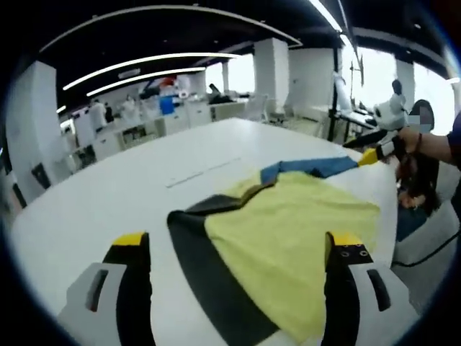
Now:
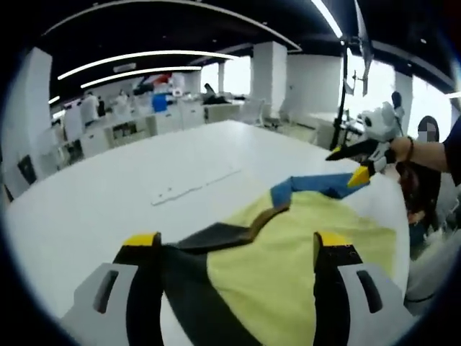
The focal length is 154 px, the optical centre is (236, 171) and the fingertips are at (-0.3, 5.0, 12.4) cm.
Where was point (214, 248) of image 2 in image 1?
[212, 211]
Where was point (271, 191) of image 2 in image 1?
[261, 172]
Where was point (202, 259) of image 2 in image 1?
[202, 219]
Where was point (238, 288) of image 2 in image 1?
[227, 238]
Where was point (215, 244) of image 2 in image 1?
[212, 208]
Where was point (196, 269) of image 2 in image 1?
[197, 226]
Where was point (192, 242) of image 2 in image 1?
[195, 208]
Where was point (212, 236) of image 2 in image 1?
[211, 203]
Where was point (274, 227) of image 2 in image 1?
[261, 198]
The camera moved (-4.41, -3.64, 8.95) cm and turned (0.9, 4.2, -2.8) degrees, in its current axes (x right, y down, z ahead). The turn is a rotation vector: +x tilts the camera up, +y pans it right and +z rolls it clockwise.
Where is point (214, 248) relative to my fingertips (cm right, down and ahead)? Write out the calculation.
In image 1: (212, 211)
Lens distortion: too large to triangulate
Depth ≈ 22.6 cm
Right of the camera ≈ -3.5 cm
Down from the camera ≈ 12.3 cm
Offset = (right, down, depth) - fingertips = (-3.5, 12.3, 22.6) - (-0.3, 5.0, 12.4) = (-3.2, 7.3, 10.2) cm
Would closing now pinch that exact spot? no
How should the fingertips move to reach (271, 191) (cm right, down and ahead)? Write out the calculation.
In image 1: (261, 172)
Lens distortion: small
With the camera's turn undone = (261, 172) rotated by (-0.9, -4.2, 2.8) degrees = (249, 175)
Shift in x = 249 - 271 = -22 px
Pixels from centre = 249 - 236 = 13 px
Depth = (focal length × move right - pixels from centre × move ahead) / shift = (154 × (-4.41) - 13 × 8.95) / (-22) = (-679.14 - 116.35) / (-22) = -795.49 / (-22) = 36.2 cm
Right of the camera ≈ 8.5 cm
Down from the camera ≈ 4.7 cm
Offset = (right, down, depth) - fingertips = (8.5, 4.7, 36.2) - (-0.3, 5.0, 12.4) = (8.8, -0.3, 23.8) cm
Would closing now pinch that exact spot? no
